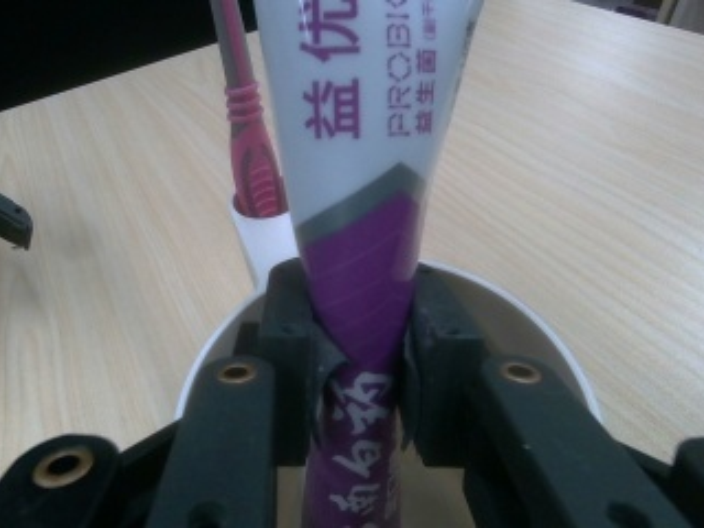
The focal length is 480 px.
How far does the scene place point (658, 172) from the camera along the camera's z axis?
0.937 ft

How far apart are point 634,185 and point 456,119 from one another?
11.5cm

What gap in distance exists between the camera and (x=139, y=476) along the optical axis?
2.40 inches

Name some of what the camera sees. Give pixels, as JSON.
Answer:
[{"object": "white cup", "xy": [546, 339]}, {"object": "pink toothbrush", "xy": [245, 133]}]

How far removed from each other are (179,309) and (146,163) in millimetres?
138

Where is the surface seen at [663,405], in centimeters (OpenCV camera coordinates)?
(11.5, 5.3, 18.9)

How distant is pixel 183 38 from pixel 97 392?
0.433 metres

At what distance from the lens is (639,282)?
0.757 feet

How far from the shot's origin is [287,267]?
96 millimetres

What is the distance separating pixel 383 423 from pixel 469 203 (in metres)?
0.204

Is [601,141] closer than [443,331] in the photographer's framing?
No

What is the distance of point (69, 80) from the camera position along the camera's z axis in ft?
1.517

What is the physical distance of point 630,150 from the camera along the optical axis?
30.2cm

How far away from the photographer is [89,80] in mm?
471

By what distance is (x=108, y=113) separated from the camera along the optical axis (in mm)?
370

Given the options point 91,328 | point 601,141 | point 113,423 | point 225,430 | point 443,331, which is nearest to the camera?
point 225,430

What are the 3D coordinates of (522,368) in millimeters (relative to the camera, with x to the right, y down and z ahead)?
(25, 16, 74)

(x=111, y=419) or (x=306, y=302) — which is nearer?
(x=306, y=302)
